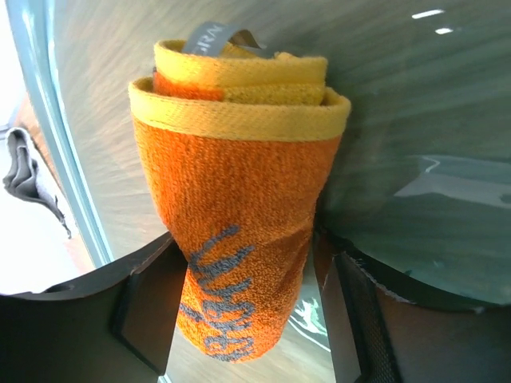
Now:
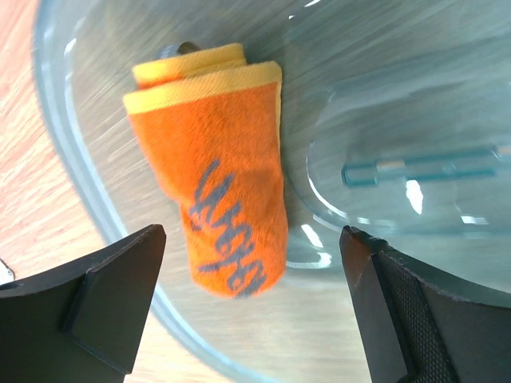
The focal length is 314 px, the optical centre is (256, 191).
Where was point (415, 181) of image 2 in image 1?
out of view
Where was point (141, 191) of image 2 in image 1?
hidden
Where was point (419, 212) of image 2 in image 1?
out of view
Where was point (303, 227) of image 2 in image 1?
hidden
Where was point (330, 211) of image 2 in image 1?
hidden
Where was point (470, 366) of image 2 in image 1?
on the gripper
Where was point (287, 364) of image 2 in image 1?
out of view
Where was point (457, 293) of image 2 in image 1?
on the gripper
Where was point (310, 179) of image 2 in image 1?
hidden
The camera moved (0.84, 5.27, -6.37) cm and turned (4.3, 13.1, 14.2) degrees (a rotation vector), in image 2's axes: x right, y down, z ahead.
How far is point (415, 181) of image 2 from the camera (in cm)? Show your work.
Same point in image 1: out of view, so can't triangulate
Depth ≈ 17.9 cm
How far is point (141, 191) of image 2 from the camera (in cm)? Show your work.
Same point in image 1: hidden, so can't triangulate
Depth ≈ 28.8 cm
